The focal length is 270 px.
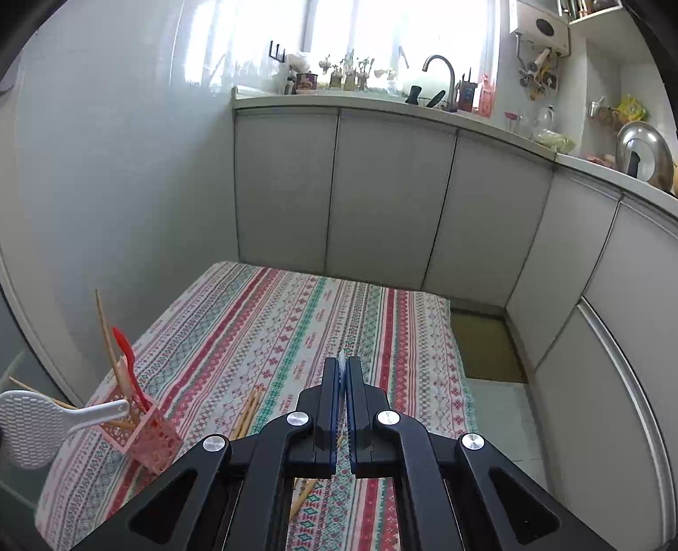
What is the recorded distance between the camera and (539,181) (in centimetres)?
76.1

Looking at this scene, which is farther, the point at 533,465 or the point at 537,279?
the point at 537,279

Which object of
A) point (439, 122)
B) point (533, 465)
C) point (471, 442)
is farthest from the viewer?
point (439, 122)

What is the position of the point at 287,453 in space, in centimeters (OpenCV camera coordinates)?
(-1.5, 5.0, 6.4)

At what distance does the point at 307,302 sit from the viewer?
0.58 m

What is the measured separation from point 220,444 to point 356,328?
1.525 ft

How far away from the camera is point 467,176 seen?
83.2 cm

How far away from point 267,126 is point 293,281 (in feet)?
2.09

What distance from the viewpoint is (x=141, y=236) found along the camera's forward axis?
0.58 meters

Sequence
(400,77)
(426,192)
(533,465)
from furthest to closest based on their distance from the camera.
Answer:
(400,77), (426,192), (533,465)

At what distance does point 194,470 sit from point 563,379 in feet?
2.92

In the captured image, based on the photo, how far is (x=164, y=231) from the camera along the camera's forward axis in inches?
26.84

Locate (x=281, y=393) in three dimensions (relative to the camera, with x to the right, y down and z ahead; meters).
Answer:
(-0.088, 0.178, 0.379)

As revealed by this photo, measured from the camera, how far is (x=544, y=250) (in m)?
0.79

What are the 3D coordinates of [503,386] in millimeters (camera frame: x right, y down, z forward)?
(582, 382, 772)

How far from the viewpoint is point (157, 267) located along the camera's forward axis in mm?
675

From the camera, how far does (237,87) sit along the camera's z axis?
796mm

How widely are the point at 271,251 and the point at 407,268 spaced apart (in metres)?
0.57

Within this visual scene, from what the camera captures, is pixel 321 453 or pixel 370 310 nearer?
pixel 321 453

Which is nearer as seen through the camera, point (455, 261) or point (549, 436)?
point (549, 436)

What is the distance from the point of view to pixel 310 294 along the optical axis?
59.8cm

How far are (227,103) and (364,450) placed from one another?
1087 millimetres

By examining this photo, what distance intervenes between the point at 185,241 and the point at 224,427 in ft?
2.21
